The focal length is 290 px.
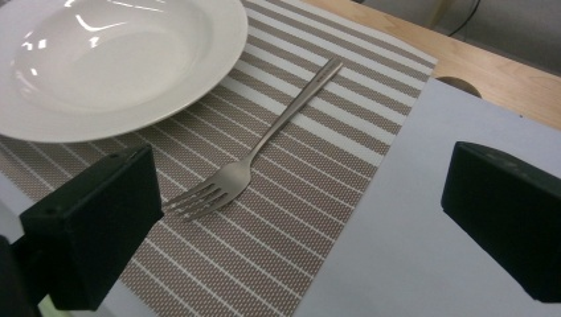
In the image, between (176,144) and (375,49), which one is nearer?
(176,144)

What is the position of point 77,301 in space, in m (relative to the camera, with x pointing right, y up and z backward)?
(-0.042, -0.030, -0.059)

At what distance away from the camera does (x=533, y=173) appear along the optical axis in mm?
68

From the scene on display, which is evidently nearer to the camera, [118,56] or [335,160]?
[335,160]

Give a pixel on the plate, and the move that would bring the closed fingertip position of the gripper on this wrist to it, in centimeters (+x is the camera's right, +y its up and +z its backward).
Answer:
(113, 60), offset (-15.5, 9.3, -13.8)

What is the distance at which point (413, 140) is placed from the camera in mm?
217

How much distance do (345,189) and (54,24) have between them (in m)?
0.285

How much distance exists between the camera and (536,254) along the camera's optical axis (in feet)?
0.214

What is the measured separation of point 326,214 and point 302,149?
0.052 metres

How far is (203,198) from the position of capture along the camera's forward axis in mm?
190

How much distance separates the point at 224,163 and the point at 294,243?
7.4 centimetres

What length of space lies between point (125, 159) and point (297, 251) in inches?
4.89

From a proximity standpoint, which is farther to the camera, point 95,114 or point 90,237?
point 95,114

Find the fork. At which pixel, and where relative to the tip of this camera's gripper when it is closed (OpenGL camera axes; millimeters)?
(233, 177), offset (-41, -7, -85)

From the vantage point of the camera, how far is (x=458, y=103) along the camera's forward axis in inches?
9.34

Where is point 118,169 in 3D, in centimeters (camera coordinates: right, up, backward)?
(-3.9, -0.3, -6.9)

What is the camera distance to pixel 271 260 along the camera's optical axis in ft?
0.557

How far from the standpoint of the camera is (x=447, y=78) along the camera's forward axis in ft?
0.898

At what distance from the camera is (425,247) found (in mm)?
175
